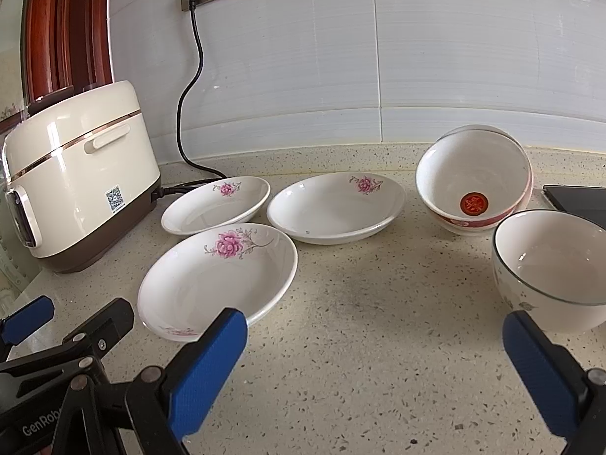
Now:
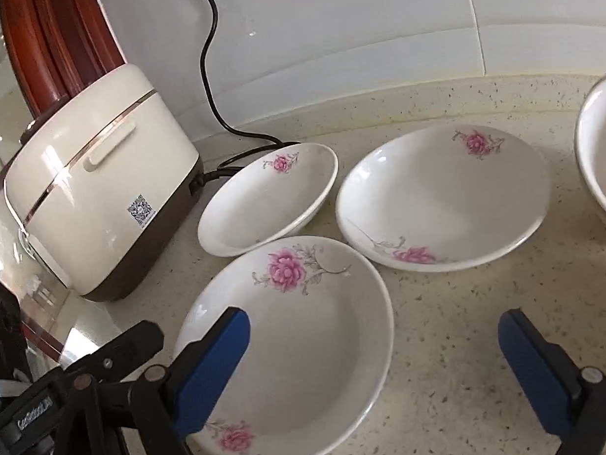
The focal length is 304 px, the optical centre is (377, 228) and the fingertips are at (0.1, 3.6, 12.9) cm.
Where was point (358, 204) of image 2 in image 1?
[282, 211]
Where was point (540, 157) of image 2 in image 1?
[400, 188]
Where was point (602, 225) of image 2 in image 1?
[442, 229]
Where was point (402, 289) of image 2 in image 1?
[304, 258]
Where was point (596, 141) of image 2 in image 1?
[435, 173]
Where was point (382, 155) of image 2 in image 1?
[301, 184]
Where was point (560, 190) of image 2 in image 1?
[417, 213]
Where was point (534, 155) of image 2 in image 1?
[399, 187]
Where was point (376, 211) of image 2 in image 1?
[293, 217]
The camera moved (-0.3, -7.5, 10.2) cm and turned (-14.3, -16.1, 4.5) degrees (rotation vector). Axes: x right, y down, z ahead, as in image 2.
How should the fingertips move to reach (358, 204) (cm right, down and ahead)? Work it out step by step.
In image 1: (282, 211)
Lens distortion: small
Without the rotation = (282, 211) rotated by (14.3, 16.1, -4.5) degrees = (365, 139)
Parallax in y = 139 - 204 = -65 px
Pixels from centre = 139 - 228 = -89 px
Depth = (focal length * move down - pixels from centre * move ahead) / parallax = (304 * (-7.5) - (-89) * 10.2) / (-65) = (-2280 - (-907.8)) / (-65) = -1372.2 / (-65) = 21.1 cm
Right of the camera = (x - centre x) * depth / focal length = (358 - 377) * 21.1 / 304 = -1.3 cm
Down from the camera = (y - centre y) * depth / focal length = (204 - 228) * 21.1 / 304 = -1.7 cm
Offset = (right, down, depth) - fingertips = (-1.3, -1.7, 21.1) - (0.1, 3.6, 12.9) = (-1.4, -5.3, 8.2) cm
Between the fingers? no
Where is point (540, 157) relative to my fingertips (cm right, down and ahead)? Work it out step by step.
In image 1: (400, 188)
Lens distortion: too large to triangulate
Depth by eye ≈ 17.6 cm
Right of the camera ≈ 10.7 cm
Down from the camera ≈ -4.7 cm
Offset = (right, down, depth) - fingertips = (10.7, -4.7, 17.6) - (0.1, 3.6, 12.9) = (10.6, -8.3, 4.7) cm
Between the fingers? no
